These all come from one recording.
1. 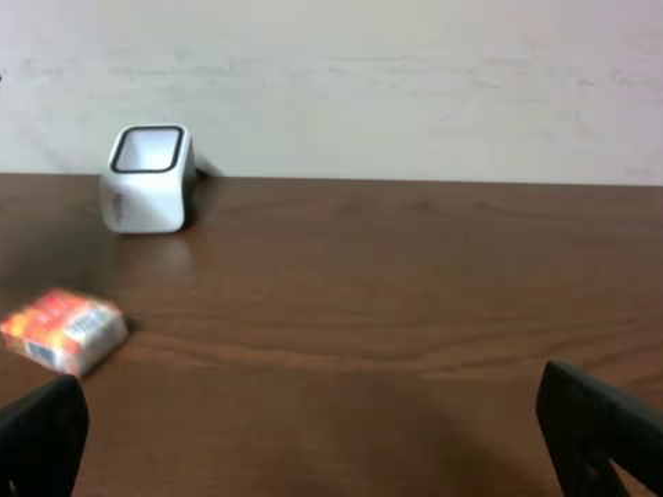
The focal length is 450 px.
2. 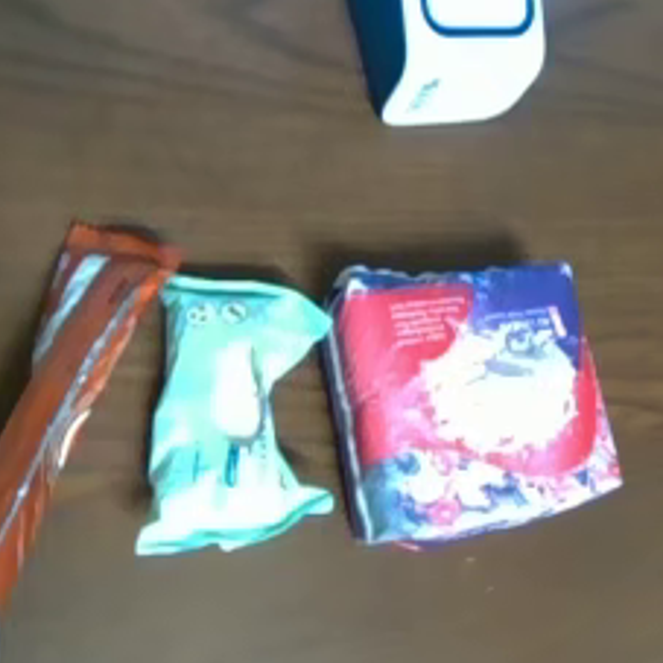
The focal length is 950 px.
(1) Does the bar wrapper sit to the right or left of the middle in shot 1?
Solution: left
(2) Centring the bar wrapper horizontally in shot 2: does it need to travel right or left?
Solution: left
